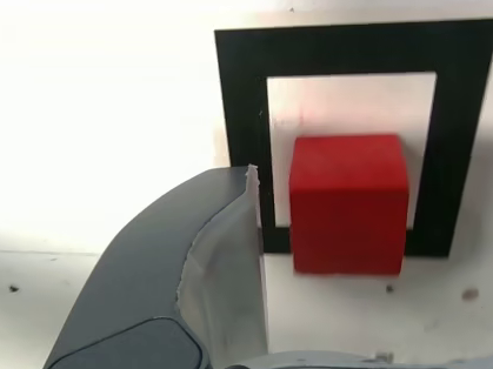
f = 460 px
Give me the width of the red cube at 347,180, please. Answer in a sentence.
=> To grasp the red cube at 347,180, the gripper must open about 1.5 in.
